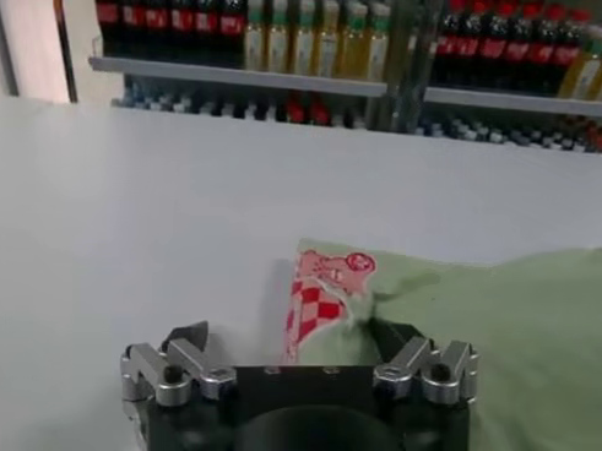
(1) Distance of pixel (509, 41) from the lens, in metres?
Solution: 1.190
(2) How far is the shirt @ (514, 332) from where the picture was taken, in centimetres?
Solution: 25.4
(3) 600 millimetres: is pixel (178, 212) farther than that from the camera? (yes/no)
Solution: No
